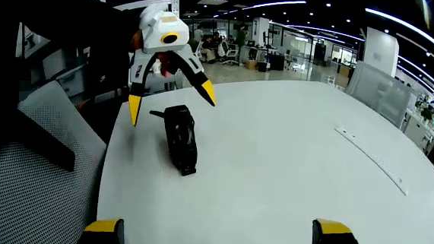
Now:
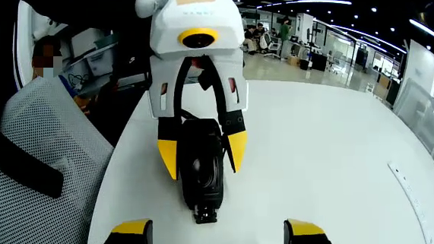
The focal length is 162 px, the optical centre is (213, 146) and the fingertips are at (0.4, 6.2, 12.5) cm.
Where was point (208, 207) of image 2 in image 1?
[189, 161]
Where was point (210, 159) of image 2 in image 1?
[186, 126]
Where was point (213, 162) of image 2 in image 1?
[188, 128]
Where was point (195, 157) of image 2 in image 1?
[176, 124]
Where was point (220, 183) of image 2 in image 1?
[194, 144]
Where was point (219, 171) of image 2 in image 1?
[192, 136]
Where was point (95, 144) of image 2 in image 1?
[93, 139]
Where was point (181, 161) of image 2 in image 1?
[166, 131]
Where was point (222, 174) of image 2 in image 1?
[194, 140]
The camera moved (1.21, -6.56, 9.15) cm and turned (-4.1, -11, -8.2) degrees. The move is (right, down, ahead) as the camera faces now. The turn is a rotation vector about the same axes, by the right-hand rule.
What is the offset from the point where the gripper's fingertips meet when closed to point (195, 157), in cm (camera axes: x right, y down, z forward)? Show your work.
Match in image 1: (176, 124)
Lens distortion: small
Without the rotation = (176, 124) rotated by (4.1, 11, 8.2) degrees = (212, 110)
Shift in y = 110 - 157 = -47 px
Pixels from centre = 110 - 146 = -36 px
Depth = (focal length * move down - pixels from centre * move ahead) / shift = (162 * (-6.56) - (-36) * 9.15) / (-47) = (-1062.72 - (-329.4)) / (-47) = -733.32 / (-47) = 15.6 cm
Right of the camera = (x - centre x) * depth / focal length = (195 - 213) * 15.6 / 162 = -1.7 cm
Down from the camera = (y - centre y) * depth / focal length = (157 - 146) * 15.6 / 162 = 1.1 cm
From the fingertips = (right, down, depth) - fingertips = (-1.7, 1.1, 15.6) - (0.4, 6.2, 12.5) = (-2.1, -5.1, 3.1) cm
Would the fingertips close on that exact spot? no
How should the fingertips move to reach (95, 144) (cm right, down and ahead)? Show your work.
Match in image 1: (93, 139)
Lens distortion: too large to triangulate
Depth ~ 23.5 cm
Right of the camera ~ -21.4 cm
Down from the camera ~ -0.3 cm
From the fingertips = (right, down, depth) - fingertips = (-21.4, -0.3, 23.5) - (0.4, 6.2, 12.5) = (-21.8, -6.5, 11.0) cm
Would the fingertips close on that exact spot? no
